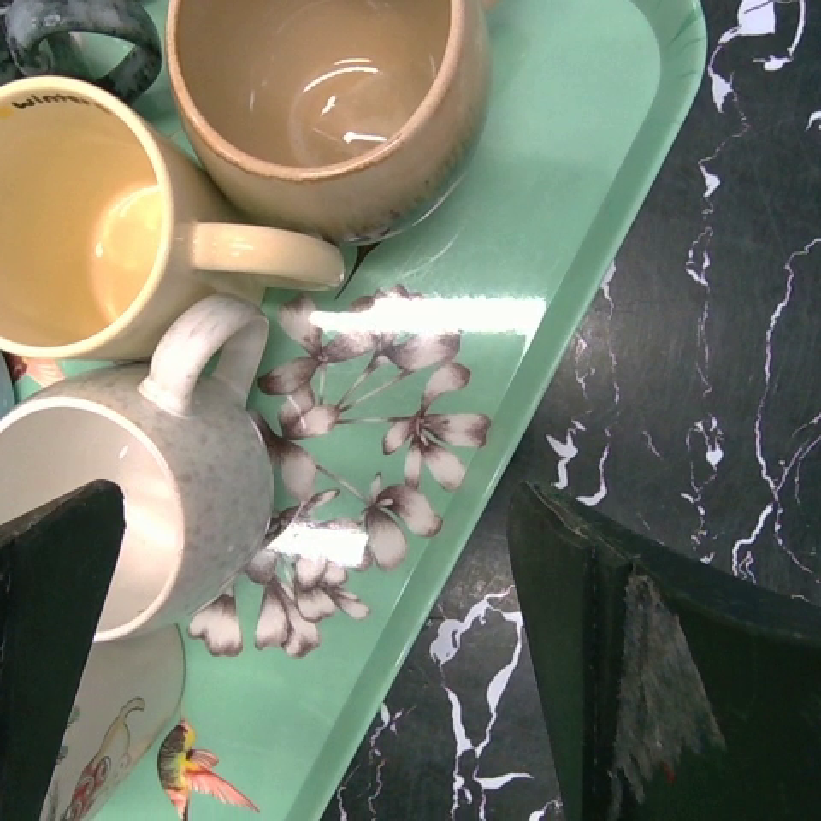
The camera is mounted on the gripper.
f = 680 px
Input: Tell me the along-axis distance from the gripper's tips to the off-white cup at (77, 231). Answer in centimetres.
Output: Looks like 14.3 cm.
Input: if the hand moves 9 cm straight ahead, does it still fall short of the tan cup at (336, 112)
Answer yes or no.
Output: yes
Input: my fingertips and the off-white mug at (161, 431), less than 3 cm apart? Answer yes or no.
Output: no
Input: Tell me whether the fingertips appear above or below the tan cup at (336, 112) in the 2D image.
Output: The fingertips appear below the tan cup at (336, 112) in the 2D image.
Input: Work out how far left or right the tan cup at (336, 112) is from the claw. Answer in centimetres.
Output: Roughly 0.6 cm right for the tan cup at (336, 112).
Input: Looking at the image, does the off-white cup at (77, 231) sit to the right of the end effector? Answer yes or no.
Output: no
